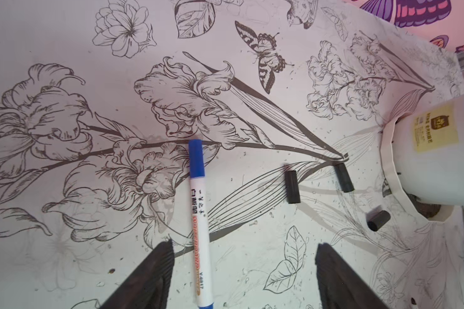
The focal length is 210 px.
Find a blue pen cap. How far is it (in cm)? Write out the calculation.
Pixel: (196, 159)
Edges: (195, 139), (197, 177)
Apparent size = sqrt((197 - 195)^2 + (177 - 139)^2) = 38 px
True size: about 3.4 cm
Depth = focal length * true size / apparent size = 210 * 3.4 / 38 = 18.8 cm
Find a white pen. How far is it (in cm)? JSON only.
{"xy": [198, 221], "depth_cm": 18.9}
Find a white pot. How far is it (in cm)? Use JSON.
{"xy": [461, 159], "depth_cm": 25.4}
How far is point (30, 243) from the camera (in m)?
0.150
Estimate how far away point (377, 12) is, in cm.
43.7
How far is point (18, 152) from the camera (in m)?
0.159
